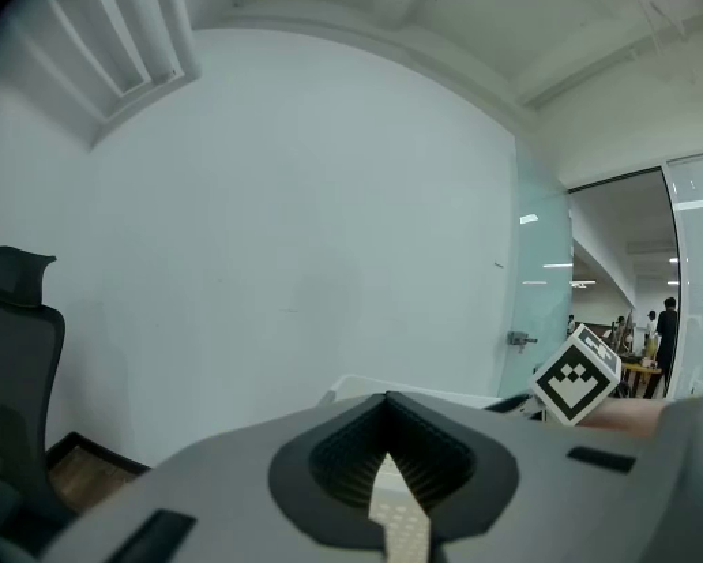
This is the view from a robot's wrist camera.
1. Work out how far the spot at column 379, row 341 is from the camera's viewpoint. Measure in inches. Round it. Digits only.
33
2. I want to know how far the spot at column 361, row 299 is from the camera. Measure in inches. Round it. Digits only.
32
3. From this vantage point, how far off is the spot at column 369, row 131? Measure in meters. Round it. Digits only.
0.84
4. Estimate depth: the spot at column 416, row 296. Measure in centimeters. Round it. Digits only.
88
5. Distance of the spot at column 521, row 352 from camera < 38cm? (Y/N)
N
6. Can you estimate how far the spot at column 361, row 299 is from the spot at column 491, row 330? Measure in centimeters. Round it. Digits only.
79
